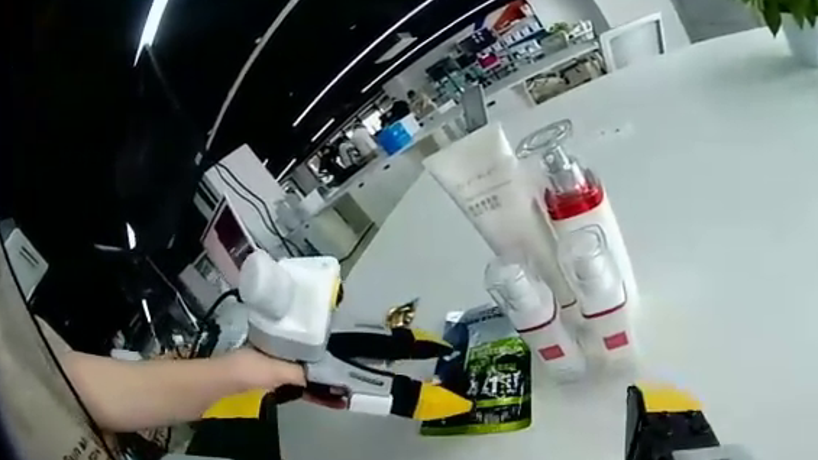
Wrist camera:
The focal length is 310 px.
Question: Could you tell me whether the small bottle at [526, 298] would fit into a gap 2.2 in wide? Yes or no?
Answer: yes

Question: How much distance separates the camera from the white tube at [477, 171]? Round it.
Answer: ~7 in

